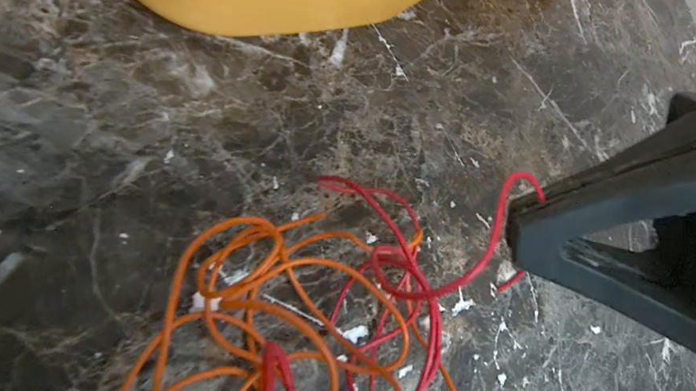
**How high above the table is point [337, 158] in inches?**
It's 0.0 inches up.

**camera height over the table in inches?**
It's 6.7 inches up.

